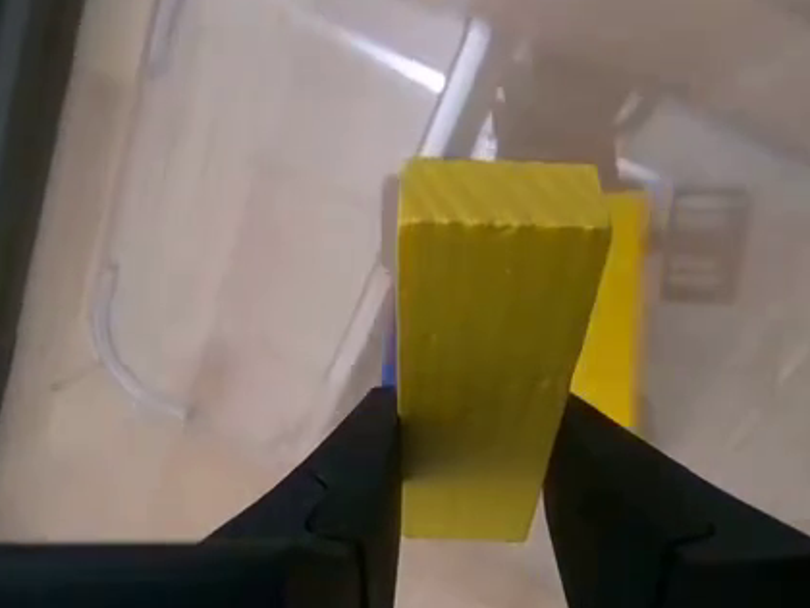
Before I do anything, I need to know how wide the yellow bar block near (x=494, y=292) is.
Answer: 22 mm
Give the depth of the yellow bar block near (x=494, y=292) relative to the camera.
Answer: 72 mm
